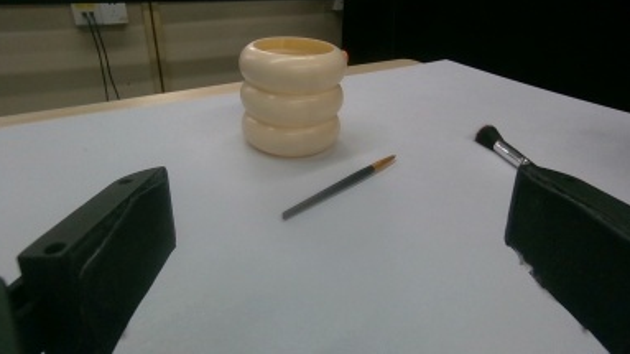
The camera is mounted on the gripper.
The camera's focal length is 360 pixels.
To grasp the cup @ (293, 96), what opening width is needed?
Measured across, the cup @ (293, 96) comes to 9.8 centimetres.
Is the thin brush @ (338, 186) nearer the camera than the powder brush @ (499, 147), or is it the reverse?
Checking the thin brush @ (338, 186) against the powder brush @ (499, 147), the one with less depth is the thin brush.
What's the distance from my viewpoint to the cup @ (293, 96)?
From the lens, the cup @ (293, 96) is about 31.9 centimetres away.
